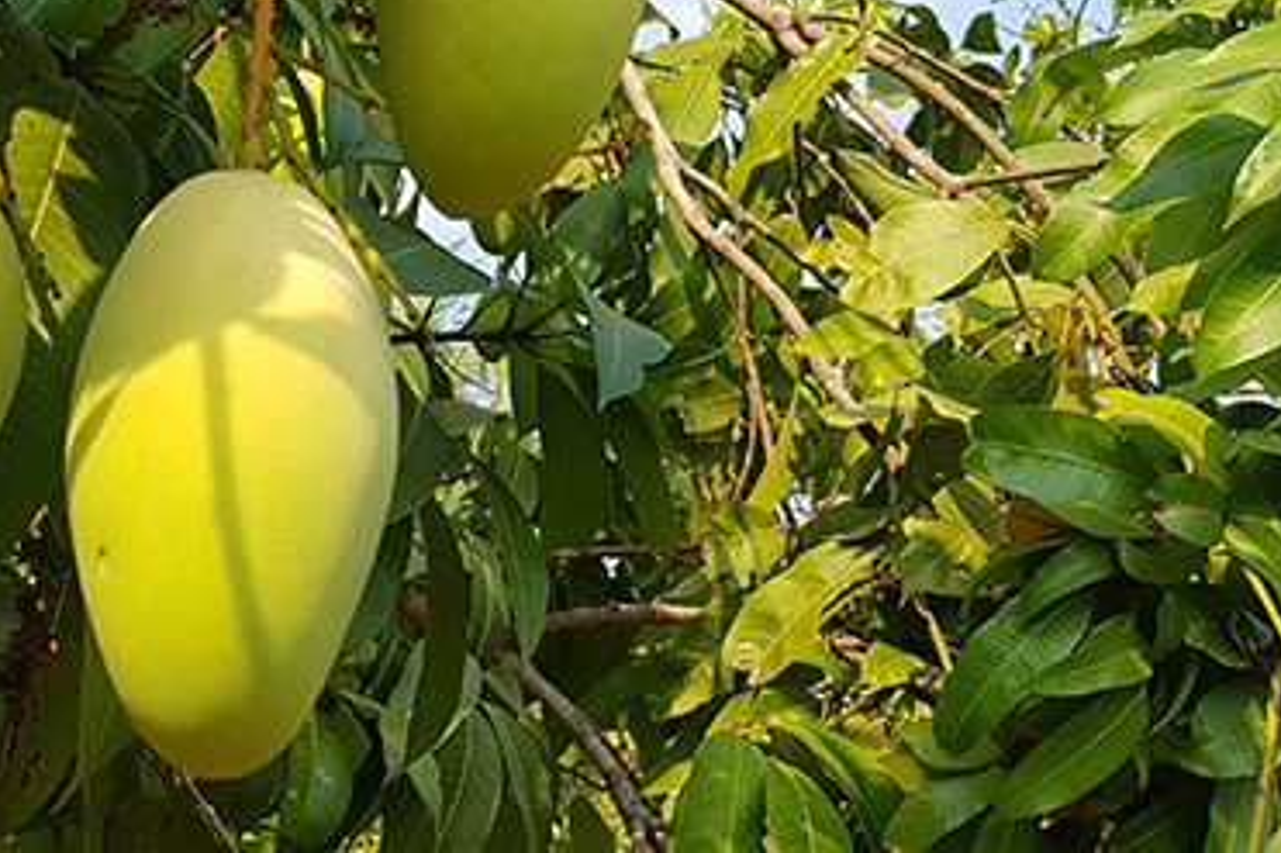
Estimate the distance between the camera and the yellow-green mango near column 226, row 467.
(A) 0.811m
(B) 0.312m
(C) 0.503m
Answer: (A)
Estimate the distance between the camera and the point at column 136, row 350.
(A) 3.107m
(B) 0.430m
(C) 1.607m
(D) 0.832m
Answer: (D)
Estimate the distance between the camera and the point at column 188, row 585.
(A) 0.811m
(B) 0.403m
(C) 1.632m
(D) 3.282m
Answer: (A)
